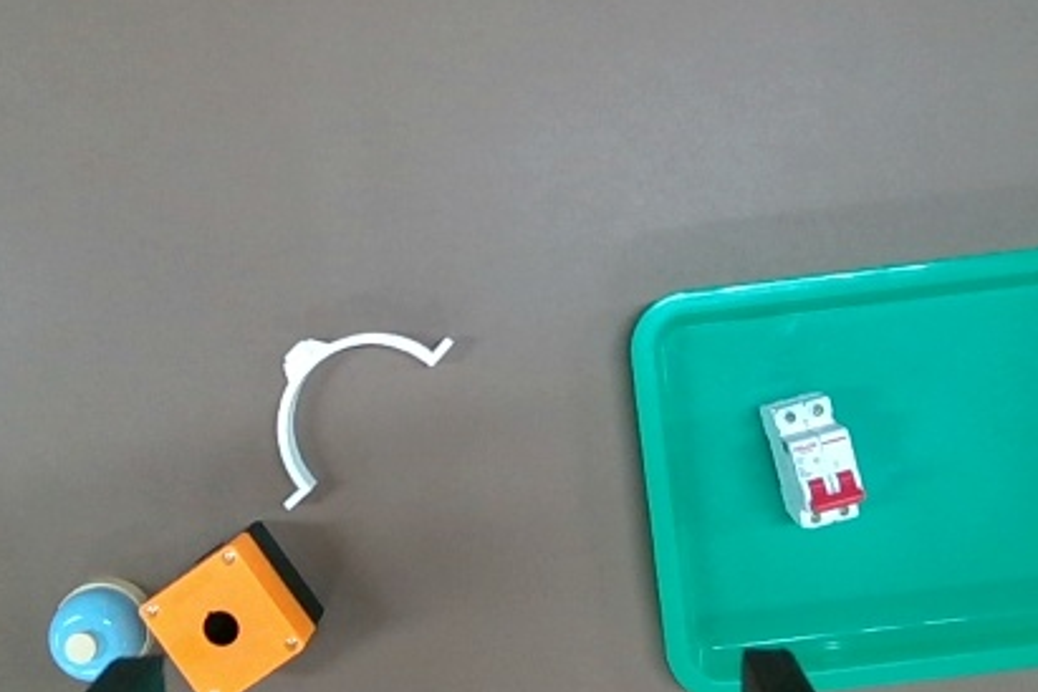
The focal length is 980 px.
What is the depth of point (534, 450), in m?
0.65
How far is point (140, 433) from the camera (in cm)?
65.2
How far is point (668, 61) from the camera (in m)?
0.63
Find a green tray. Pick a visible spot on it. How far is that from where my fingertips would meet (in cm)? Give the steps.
Where the fingertips would meet: pixel (454, 670), depth ≈ 16.4 cm
Green tray: pixel (998, 385), depth ≈ 63.6 cm
Ahead = object depth - fingertip depth = 63.6 - 16.4 = 47.2 cm
Right of the fingertips ≈ 32.5 cm
Down from the fingertips ≈ -1.4 cm
Straight-line distance = √(ahead² + right² + down²) = √(47.2² + 32.5² + (-1.4)²) = 57.3 cm
